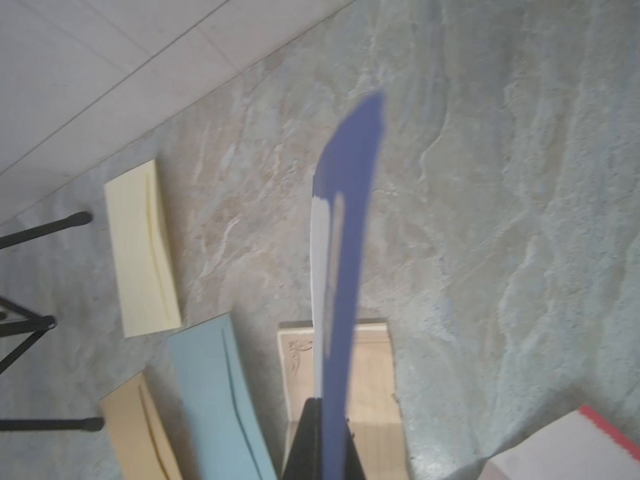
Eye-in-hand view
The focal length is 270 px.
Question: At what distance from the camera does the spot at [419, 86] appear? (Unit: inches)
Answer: 10.6 inches

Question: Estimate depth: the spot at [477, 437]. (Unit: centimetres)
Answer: 23.1 centimetres

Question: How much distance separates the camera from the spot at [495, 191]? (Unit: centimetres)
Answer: 24.0 centimetres

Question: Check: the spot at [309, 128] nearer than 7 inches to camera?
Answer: no

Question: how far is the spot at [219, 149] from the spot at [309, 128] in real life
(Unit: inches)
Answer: 4.9 inches

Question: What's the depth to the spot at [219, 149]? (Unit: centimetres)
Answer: 35.2 centimetres

